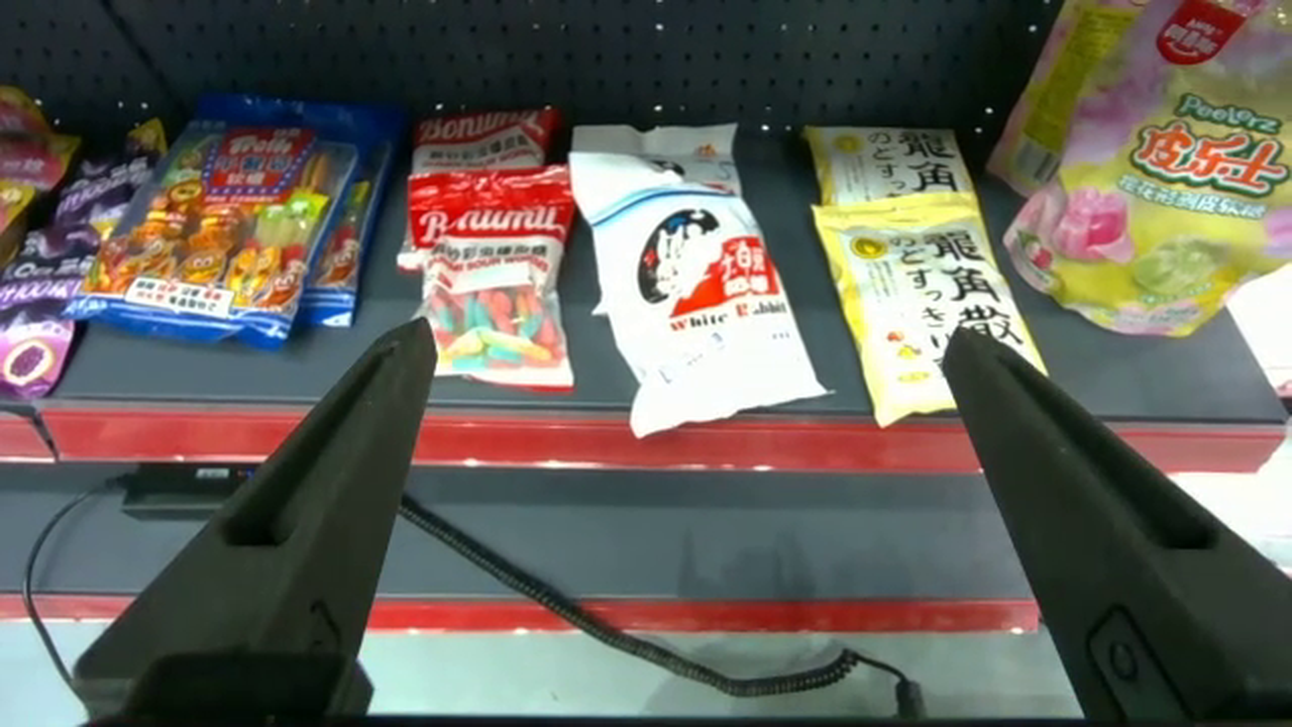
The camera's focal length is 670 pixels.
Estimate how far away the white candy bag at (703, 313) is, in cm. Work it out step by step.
Physical size ≈ 17.7 cm
Edges: (668, 170), (729, 415)
Size in pixels = √((729 − 668)² + (415 − 170)²) = 252 px
Depth = focal length × physical size ÷ size in pixels = 670 × 17.7 ÷ 252 = 47.1 cm
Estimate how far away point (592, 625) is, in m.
0.773
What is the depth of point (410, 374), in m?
0.112
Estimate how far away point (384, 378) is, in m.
0.104
